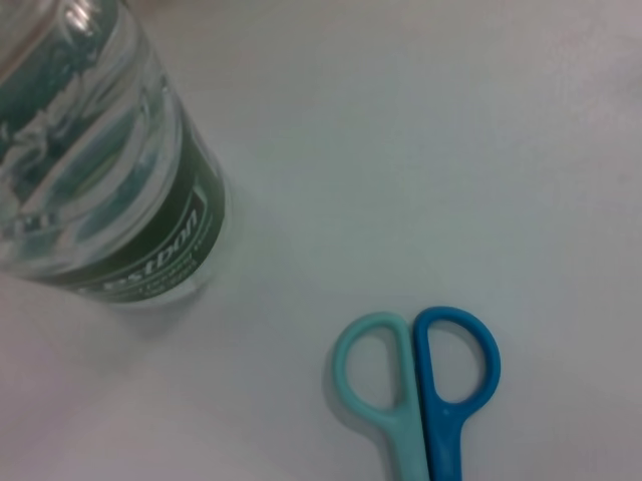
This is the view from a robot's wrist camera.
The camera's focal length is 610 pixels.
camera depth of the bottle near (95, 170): 10.9 cm
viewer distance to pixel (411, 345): 20.2 cm
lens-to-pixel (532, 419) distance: 19.6 cm
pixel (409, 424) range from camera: 19.3 cm
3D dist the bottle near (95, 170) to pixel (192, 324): 10.5 cm
